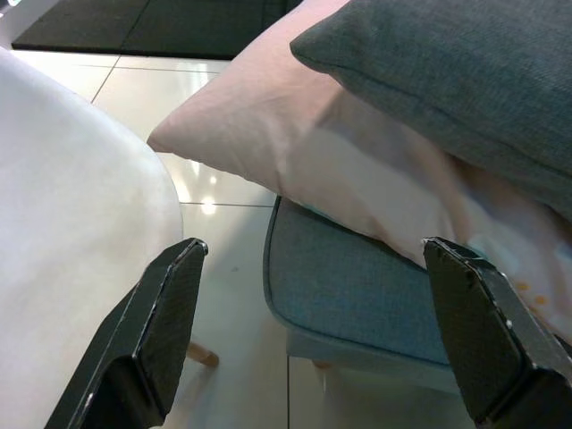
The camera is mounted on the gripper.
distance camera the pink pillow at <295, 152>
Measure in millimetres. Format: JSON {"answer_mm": 312}
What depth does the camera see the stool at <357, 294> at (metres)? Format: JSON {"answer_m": 0.306}
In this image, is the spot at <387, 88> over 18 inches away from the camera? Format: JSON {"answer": false}
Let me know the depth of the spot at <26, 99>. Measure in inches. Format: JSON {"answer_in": 14.1}
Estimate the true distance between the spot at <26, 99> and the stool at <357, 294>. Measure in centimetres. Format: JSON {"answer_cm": 36.5}
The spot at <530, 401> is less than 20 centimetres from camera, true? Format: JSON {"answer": true}
